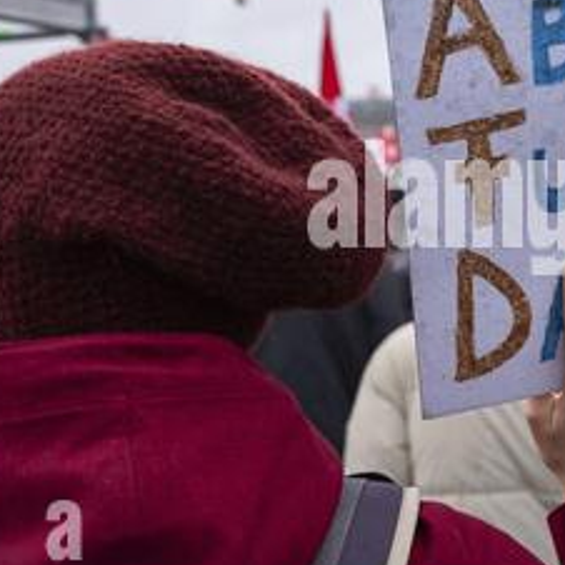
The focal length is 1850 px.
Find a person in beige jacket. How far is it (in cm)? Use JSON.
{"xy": [456, 451], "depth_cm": 211.4}
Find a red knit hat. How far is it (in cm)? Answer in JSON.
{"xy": [141, 198], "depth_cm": 117.4}
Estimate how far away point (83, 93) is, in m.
1.19
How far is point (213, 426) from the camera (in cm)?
118.3
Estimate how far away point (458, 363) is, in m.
1.35
